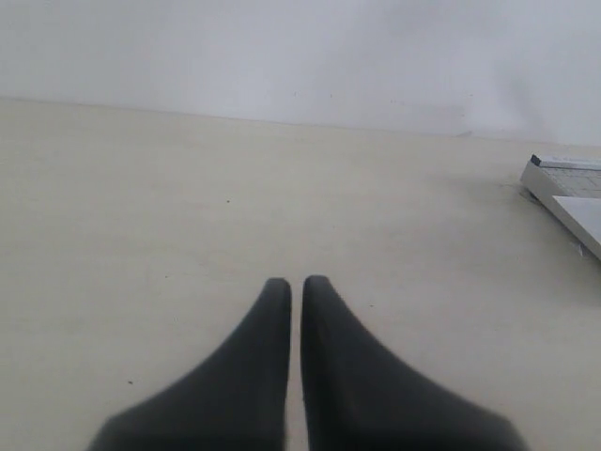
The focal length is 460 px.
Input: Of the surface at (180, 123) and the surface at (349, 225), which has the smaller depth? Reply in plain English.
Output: In the comparison between the surface at (180, 123) and the surface at (349, 225), the closer to the camera is the surface at (349, 225).
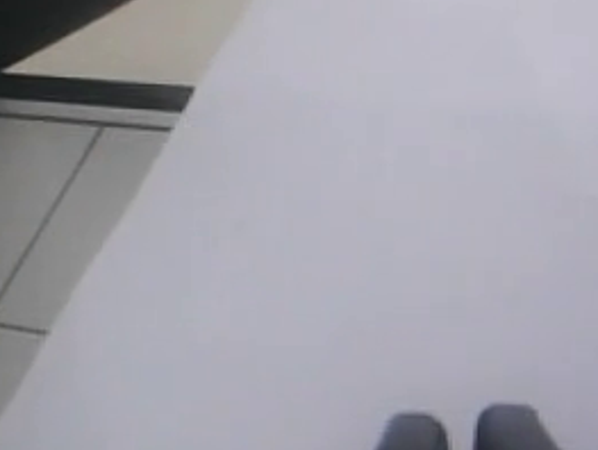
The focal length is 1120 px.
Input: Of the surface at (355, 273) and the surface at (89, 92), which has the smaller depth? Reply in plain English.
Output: In the comparison between the surface at (355, 273) and the surface at (89, 92), the closer to the camera is the surface at (355, 273).
